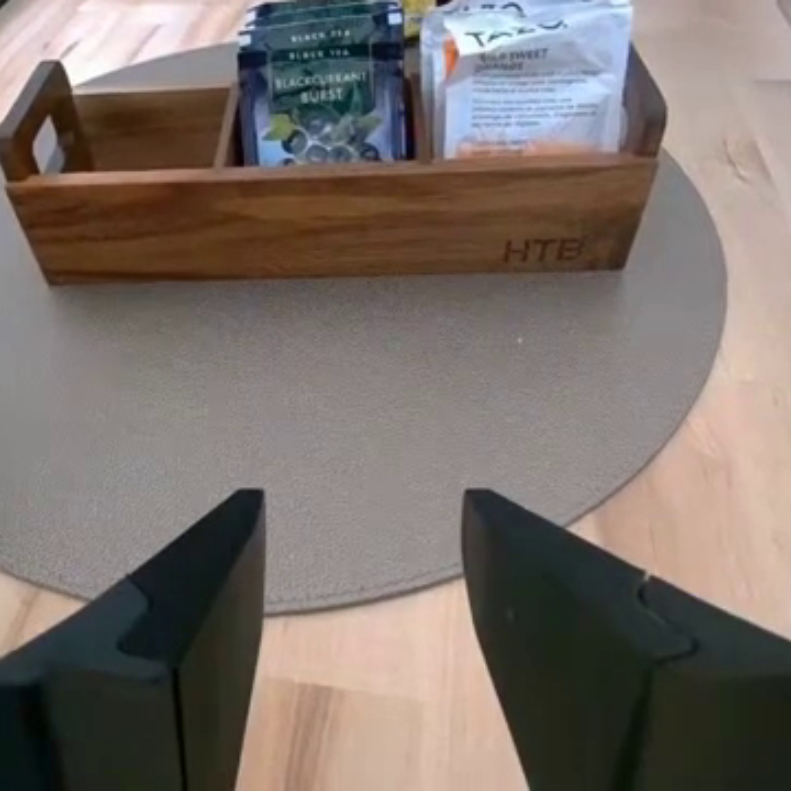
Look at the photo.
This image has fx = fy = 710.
1. Distance from the end of the fingers to the wooden tray at column 152, row 212, please. [inches] A rough figure will do. Digits only.
8
